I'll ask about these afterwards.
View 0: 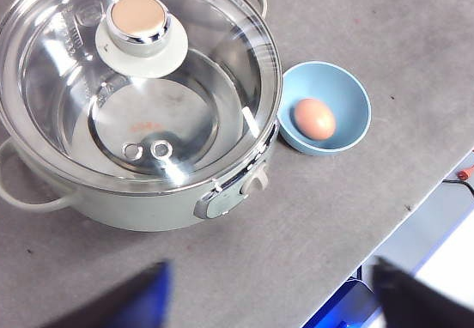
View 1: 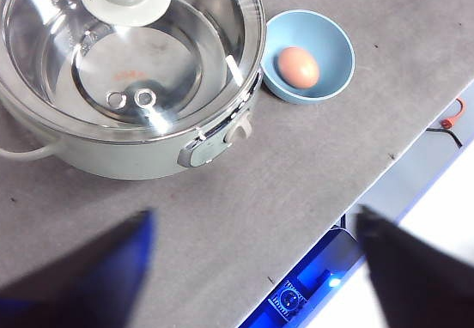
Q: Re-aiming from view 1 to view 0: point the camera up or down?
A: up
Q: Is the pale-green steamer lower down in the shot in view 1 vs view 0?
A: no
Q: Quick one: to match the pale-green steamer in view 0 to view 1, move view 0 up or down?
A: up
